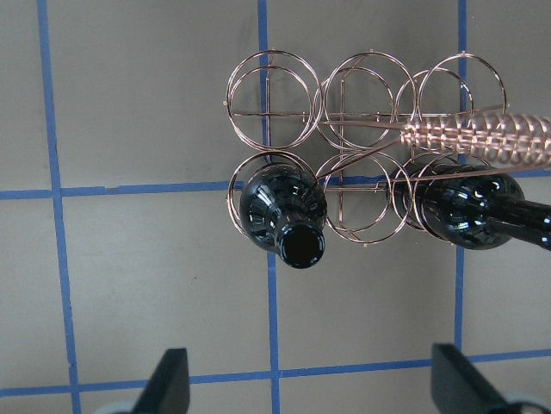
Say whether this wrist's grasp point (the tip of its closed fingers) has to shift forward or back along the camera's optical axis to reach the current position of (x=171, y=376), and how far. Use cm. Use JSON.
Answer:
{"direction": "back", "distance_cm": 3.7}

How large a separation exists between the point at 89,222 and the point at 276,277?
228mm

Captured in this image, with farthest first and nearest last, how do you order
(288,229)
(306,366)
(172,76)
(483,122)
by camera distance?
(306,366)
(172,76)
(288,229)
(483,122)

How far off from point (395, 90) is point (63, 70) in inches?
14.93

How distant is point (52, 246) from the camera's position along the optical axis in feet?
1.52

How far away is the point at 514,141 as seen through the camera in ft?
0.52

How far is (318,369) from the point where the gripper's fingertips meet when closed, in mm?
377

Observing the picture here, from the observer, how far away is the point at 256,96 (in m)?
0.46

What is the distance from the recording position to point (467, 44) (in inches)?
18.67

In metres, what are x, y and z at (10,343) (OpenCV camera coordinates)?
(-0.317, 0.162, 0.473)

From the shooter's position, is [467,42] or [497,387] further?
[497,387]

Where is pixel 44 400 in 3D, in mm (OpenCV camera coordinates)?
(-283, 235, 483)

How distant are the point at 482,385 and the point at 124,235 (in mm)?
428

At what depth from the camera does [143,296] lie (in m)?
0.48

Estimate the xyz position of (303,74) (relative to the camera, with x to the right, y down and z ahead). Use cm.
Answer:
(3.0, -15.3, 46.4)

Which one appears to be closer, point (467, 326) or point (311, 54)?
point (311, 54)

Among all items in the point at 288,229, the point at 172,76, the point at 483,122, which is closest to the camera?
the point at 483,122

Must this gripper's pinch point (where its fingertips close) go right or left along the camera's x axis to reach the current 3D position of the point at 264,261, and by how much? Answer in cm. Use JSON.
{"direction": "left", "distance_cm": 2.7}

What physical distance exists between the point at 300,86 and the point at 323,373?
0.35 m

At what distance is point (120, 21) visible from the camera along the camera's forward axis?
1.453 ft

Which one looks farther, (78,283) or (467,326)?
(467,326)

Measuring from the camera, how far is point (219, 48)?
1.489ft

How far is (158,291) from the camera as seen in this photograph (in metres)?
0.48

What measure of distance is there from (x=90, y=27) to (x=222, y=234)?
27.3 cm

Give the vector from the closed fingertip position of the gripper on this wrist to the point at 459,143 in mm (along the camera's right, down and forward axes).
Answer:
(61, -83, 1)

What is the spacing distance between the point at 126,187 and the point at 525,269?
50.5 cm

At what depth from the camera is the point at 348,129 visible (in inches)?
18.75
